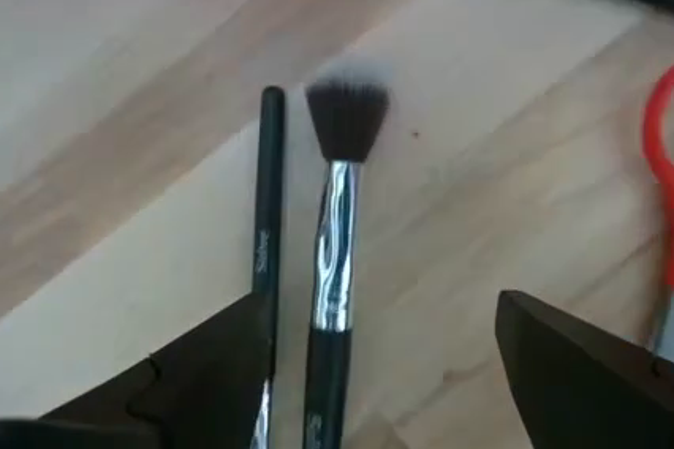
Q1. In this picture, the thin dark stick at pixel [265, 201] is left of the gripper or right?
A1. left

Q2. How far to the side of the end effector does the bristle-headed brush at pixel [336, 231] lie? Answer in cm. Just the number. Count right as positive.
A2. -1.3

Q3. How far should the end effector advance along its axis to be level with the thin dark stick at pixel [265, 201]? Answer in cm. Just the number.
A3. 3.9

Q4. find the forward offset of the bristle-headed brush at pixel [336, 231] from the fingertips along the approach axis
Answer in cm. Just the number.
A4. 3.6

